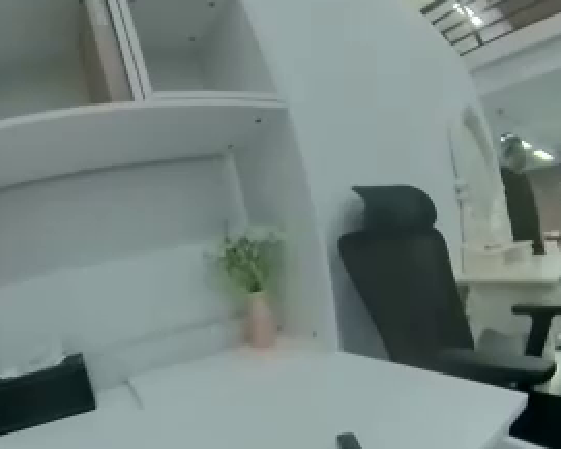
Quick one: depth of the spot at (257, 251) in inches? ~28 inches
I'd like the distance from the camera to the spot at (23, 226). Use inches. ~21 inches
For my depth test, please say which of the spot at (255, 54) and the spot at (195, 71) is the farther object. the spot at (195, 71)
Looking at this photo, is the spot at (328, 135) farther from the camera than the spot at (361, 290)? yes
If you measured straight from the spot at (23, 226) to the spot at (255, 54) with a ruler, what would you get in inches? ~24 inches
